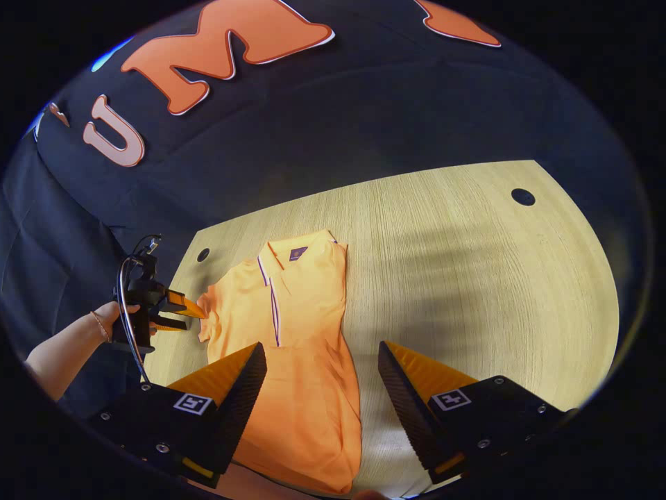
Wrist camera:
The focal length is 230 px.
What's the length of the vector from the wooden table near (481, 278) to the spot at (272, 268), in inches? Roughly 15.3 in in a straight line.
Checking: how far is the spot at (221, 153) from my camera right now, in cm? 42.2 cm, roughly.
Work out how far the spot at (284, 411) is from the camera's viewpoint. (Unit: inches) Roughly 9.9 in.
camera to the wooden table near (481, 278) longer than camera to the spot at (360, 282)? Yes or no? no
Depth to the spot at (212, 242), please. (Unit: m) Close to 0.636 m.
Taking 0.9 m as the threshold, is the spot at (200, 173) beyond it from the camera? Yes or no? no
